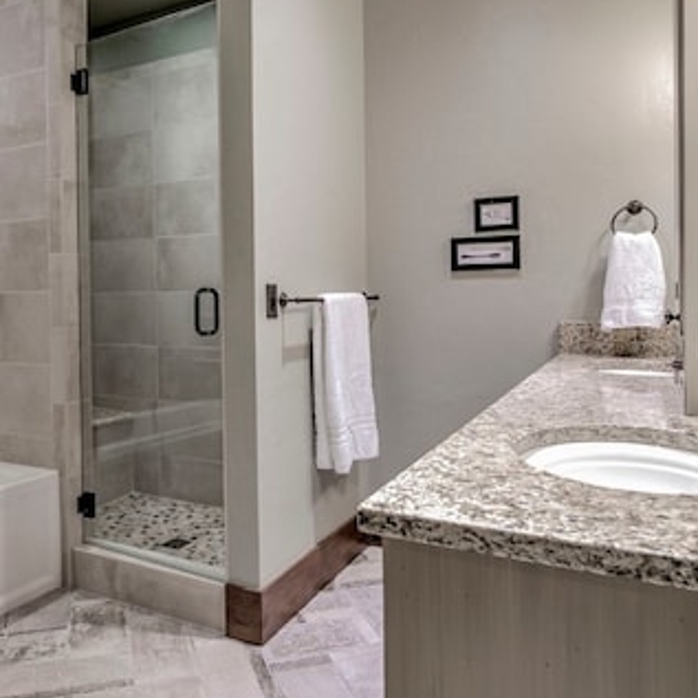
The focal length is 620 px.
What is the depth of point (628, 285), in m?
2.047
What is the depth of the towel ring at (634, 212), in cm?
215.8
